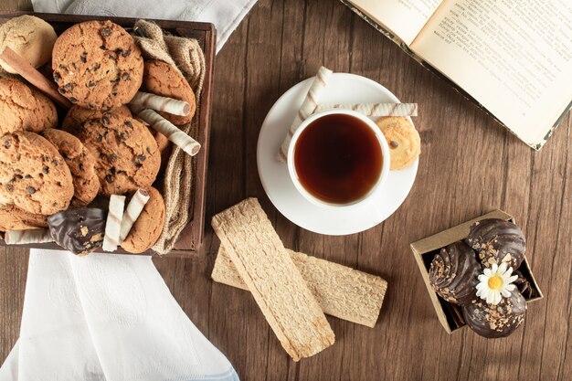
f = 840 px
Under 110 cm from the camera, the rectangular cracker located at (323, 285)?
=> yes
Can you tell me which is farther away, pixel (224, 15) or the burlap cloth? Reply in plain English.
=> Out of pixel (224, 15) and the burlap cloth, the one further from the camera is pixel (224, 15).
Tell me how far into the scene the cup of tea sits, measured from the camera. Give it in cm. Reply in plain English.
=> In this image, the depth of the cup of tea is roughly 78.9 cm.
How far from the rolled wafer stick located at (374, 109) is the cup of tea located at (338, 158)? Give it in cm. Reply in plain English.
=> The estimated distance from the rolled wafer stick located at (374, 109) to the cup of tea located at (338, 158) is 5.8 cm.
